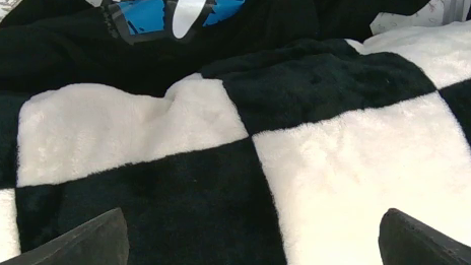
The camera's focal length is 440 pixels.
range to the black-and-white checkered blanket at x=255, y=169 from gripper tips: 12.2 centimeters.
